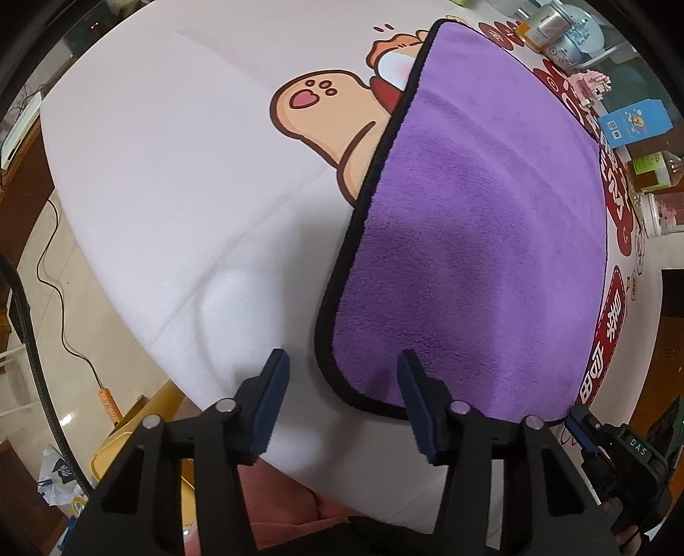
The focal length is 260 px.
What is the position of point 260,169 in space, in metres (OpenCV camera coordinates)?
(-0.042, -0.062, 0.122)

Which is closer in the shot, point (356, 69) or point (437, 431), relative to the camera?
point (437, 431)

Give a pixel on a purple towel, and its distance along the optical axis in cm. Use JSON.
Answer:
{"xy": [479, 240], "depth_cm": 14.2}

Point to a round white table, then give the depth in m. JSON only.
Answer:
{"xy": [171, 180], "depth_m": 0.113}

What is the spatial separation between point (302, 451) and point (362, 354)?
0.224ft

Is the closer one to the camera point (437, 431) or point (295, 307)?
point (437, 431)

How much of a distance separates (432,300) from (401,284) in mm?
21

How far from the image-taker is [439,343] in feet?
0.45

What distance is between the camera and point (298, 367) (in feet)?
0.42

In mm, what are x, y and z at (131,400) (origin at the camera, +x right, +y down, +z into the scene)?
(-828, 442, 728)

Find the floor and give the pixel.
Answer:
[101,314]

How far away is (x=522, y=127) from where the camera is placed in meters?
0.15

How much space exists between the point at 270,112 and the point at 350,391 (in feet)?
0.53

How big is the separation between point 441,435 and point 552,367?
0.18m

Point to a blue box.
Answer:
(633,122)

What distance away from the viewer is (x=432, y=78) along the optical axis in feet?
0.45

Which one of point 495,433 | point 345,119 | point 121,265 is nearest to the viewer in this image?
point 495,433

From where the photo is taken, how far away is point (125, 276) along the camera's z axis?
0.11 metres

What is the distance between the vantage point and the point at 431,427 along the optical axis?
70 millimetres

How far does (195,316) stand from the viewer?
11.8 centimetres

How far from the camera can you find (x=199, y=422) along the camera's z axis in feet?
0.22
